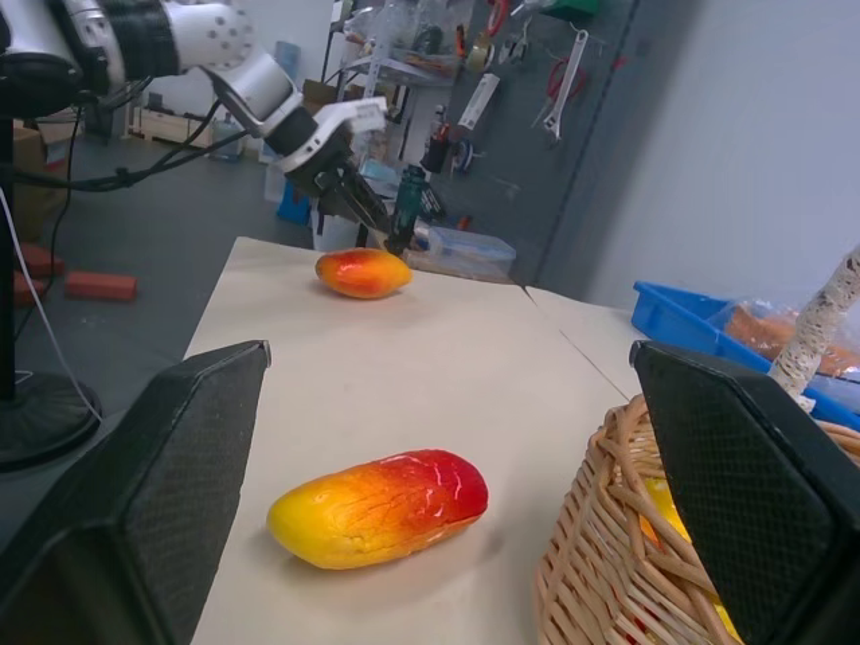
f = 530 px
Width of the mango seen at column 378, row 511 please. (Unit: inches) 1.8 in
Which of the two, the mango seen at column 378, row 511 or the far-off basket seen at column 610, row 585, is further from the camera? The mango is further away.
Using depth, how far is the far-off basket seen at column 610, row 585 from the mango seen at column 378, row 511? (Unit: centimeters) Roughly 10.1 cm.
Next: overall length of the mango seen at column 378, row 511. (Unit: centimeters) Roughly 10.9 cm at its longest.
